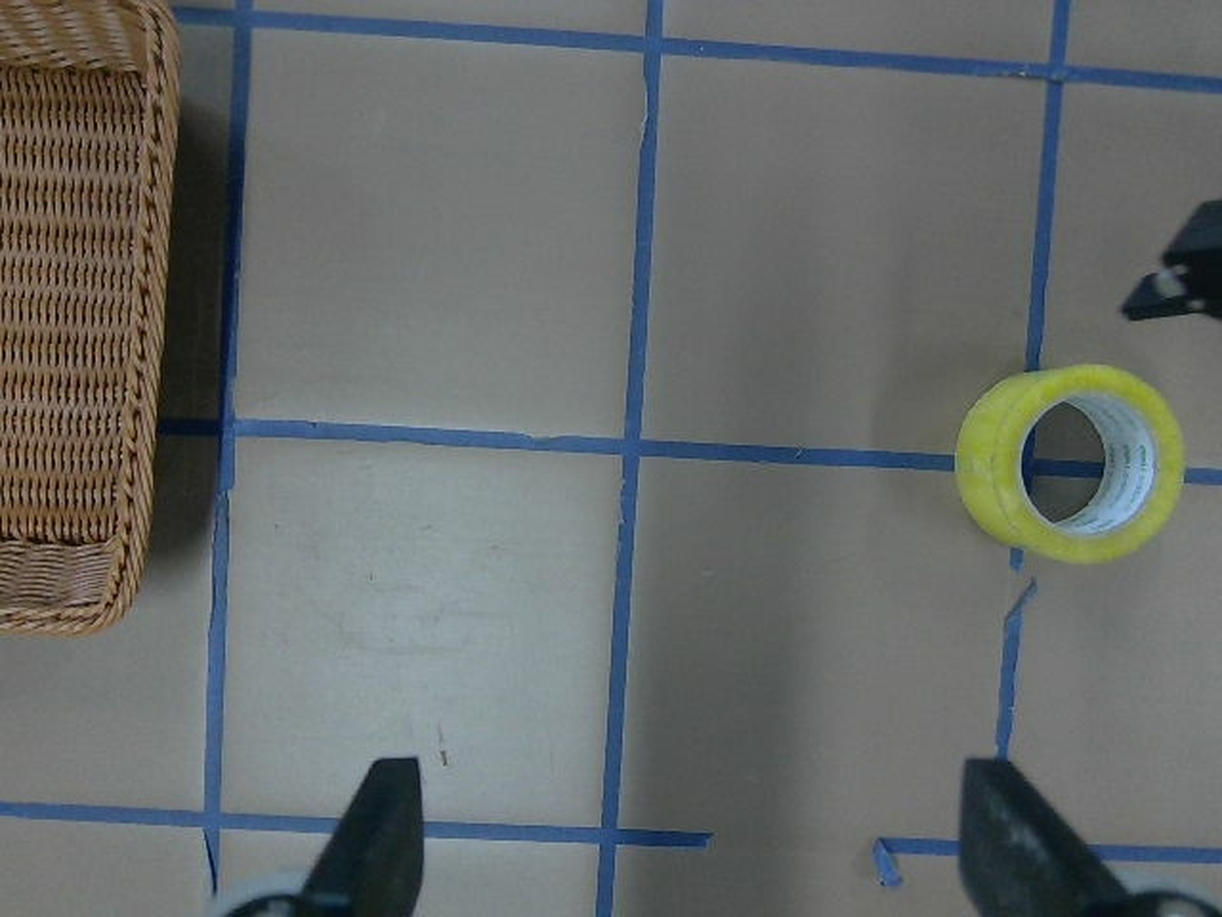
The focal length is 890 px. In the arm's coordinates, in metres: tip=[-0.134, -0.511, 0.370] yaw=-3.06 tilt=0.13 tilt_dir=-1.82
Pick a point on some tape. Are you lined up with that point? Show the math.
Tape: at (1135, 501)
Spot straight below the gripper: (617, 560)
Offset right in the picture ≈ 0.293 m
Offset up in the picture ≈ 0.030 m
Picture right, in the arm's axes = (cos(yaw), sin(yaw)) = (cos(-3.06), sin(-3.06)) = (-0.997, -0.082)
Picture up, in the arm's axes = (-sin(yaw), cos(yaw)) = (0.082, -0.997)
Move = offset right · picture right + offset up · picture up = 0.293 · (-0.997, -0.082) + 0.030 · (0.082, -0.997) = (-0.290, -0.054) m
Target = tip + move = (-0.134, -0.511) + (-0.290, -0.054) = (-0.424, -0.565) m
Distance to move = √((-0.290)² + (-0.054)²) = 0.295 m
Lined up (within 0.02 m)? 0.295 ≥ 0.02, so no
